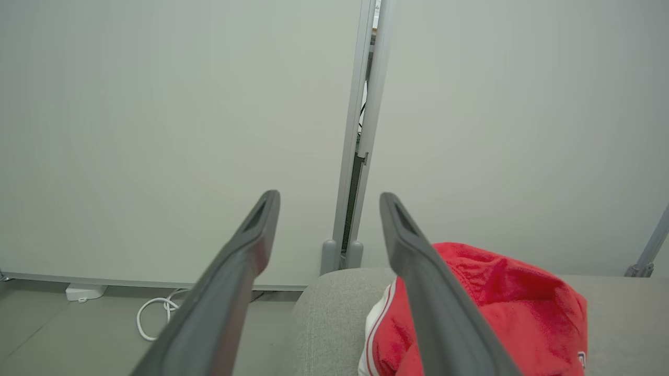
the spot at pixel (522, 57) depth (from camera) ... 59.8 cm.
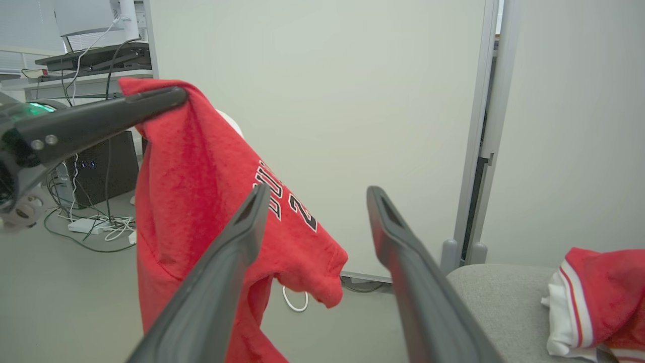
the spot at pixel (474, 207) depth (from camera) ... 69.3 cm.
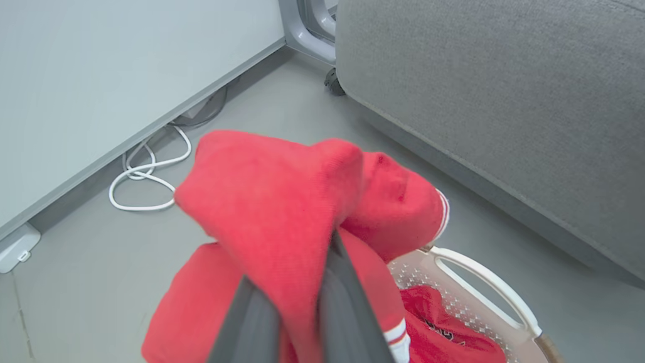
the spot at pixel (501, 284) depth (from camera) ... 27.9 cm.
